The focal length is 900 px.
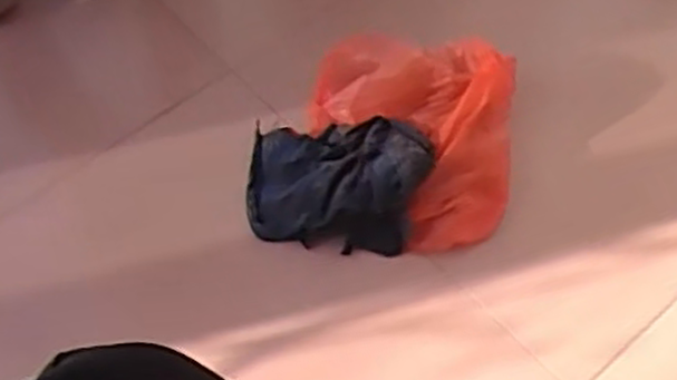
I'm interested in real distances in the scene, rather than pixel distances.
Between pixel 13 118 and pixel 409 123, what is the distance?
0.622 meters

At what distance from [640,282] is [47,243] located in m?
0.713

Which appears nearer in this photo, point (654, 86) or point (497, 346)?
point (497, 346)

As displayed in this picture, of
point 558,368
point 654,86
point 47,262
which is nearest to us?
point 558,368

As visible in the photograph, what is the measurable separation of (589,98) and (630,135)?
74 mm

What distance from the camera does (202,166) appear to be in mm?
1109

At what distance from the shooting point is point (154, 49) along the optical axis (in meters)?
1.204

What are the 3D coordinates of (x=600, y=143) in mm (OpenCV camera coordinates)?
(344, -61, 1173)

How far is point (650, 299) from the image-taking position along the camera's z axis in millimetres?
1024

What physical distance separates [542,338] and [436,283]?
0.445ft

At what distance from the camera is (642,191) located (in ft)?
3.754

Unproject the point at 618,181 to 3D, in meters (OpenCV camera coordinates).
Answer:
(0.360, -0.011, 1.150)

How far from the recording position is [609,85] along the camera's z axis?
3.999ft

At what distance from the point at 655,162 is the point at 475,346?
374 mm

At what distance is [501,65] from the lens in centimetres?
113.1

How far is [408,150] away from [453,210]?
87 mm

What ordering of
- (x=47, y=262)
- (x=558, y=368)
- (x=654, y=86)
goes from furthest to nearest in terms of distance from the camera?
(x=654, y=86) > (x=47, y=262) > (x=558, y=368)

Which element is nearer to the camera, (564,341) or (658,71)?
(564,341)

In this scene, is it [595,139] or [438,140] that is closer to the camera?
[438,140]

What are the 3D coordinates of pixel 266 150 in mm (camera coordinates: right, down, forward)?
(-89, -48, 1099)

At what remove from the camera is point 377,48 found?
1.101 metres

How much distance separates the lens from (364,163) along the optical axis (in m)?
1.054

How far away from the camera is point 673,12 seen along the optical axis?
129.4cm
